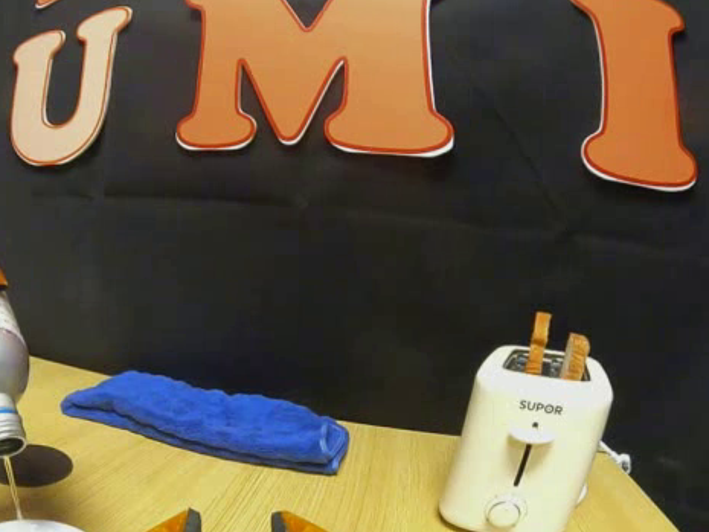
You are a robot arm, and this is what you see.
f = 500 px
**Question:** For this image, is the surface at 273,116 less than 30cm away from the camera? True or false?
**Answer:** False

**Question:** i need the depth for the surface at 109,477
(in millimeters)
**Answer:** 366mm, roughly.

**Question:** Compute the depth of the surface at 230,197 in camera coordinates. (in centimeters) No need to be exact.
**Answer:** The camera is 58cm from the surface at 230,197.

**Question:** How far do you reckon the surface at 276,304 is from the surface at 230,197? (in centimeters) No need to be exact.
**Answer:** I get 16cm.

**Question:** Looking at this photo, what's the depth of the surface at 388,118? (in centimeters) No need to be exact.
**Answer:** 52cm from the camera.

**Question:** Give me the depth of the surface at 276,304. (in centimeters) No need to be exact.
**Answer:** Somewhere near 58cm.

